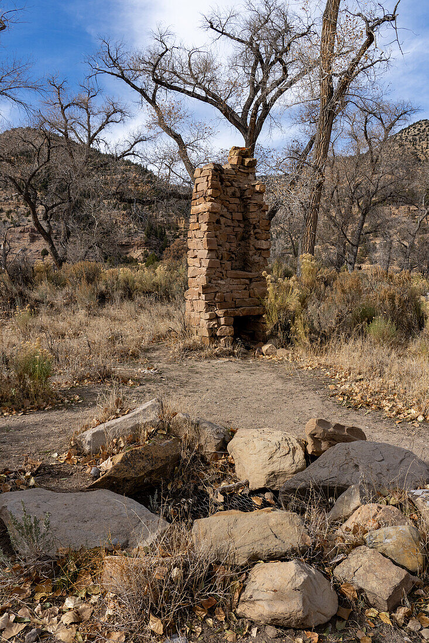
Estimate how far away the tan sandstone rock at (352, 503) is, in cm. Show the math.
Edges: (327, 519), (372, 486)
True span ≈ 39.7 cm
Span in the image = sqrt((372 - 327)^2 + (519 - 486)^2) = 56 px
Focal length ≈ 410 px
Distance = focal length * true span / span in the image = 410 * 39.7 / 56 = 290.7 cm
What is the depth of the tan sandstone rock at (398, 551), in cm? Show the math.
Edges: (366, 533), (423, 568)
True span ≈ 39.5 cm
Span in the image = sqrt((423 - 366)^2 + (568 - 533)^2) = 67 px
Distance = focal length * true span / span in the image = 410 * 39.5 / 67 = 241.7 cm
